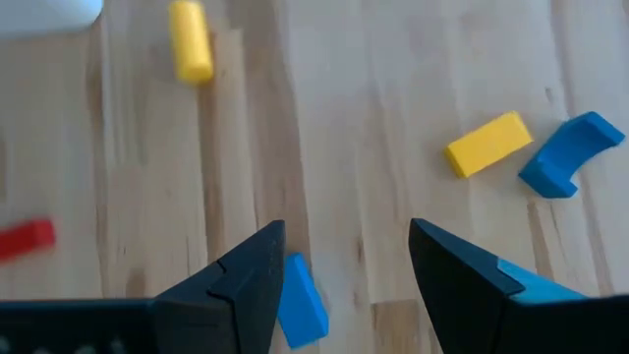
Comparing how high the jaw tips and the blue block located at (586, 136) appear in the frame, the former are lower.
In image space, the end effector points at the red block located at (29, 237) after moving down.
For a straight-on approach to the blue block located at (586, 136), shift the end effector 190 mm right and 1 mm up.
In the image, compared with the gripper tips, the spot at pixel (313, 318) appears lower.
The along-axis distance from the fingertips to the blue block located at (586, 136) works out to 140 mm.
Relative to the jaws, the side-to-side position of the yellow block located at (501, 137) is 132 mm right.
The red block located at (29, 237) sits 268 mm from the camera.
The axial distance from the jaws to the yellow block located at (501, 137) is 150 mm.
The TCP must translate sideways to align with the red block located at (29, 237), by 259 mm left.
